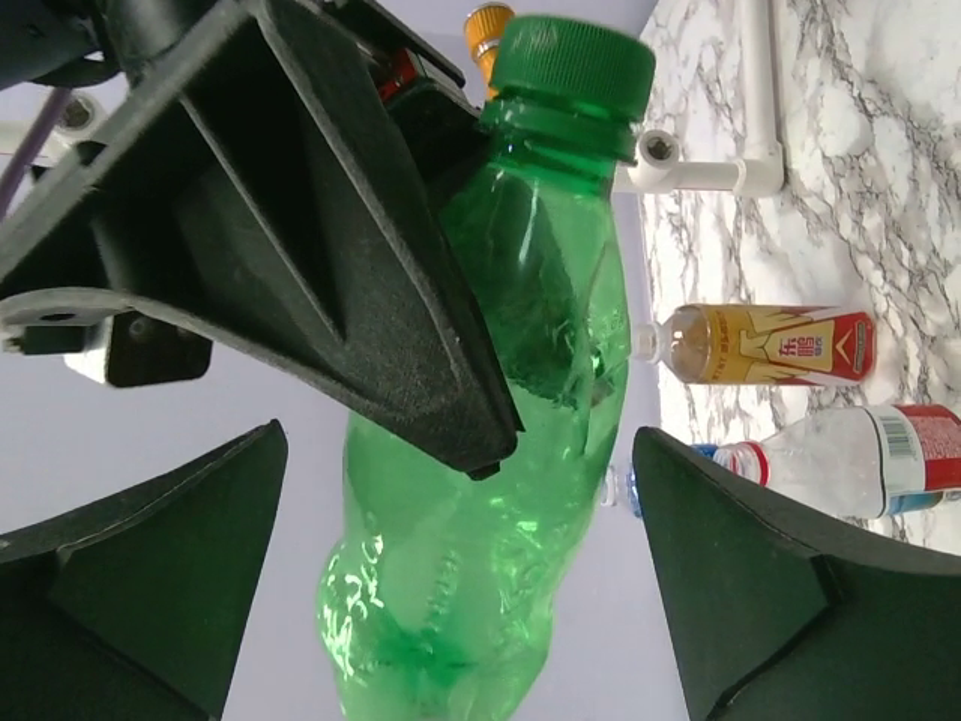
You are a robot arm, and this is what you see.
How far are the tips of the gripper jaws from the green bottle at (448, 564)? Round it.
3 centimetres.

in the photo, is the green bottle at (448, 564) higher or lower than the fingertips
Lower.

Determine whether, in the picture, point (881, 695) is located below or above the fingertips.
Below.

